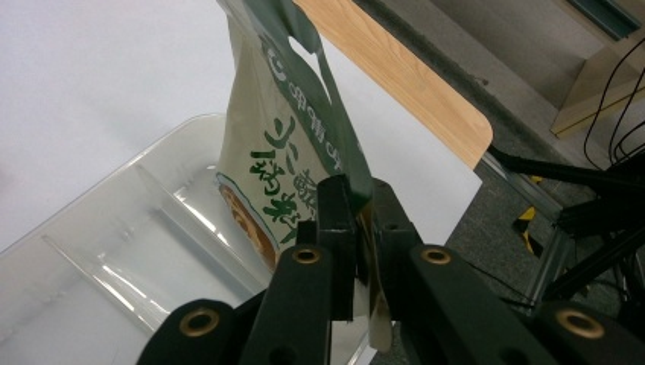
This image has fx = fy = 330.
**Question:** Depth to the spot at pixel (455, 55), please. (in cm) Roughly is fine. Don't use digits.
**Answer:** one hundred twenty-eight centimetres

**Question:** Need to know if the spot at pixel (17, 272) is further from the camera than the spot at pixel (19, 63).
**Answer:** nope

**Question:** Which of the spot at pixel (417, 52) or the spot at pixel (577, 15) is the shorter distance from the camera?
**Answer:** the spot at pixel (577, 15)

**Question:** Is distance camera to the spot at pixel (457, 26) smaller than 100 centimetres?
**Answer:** nope

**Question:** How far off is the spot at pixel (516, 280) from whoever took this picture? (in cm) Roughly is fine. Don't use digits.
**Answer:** one hundred three centimetres

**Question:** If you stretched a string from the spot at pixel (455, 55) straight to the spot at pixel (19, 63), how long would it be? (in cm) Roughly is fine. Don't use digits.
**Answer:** one hundred thirty-four centimetres

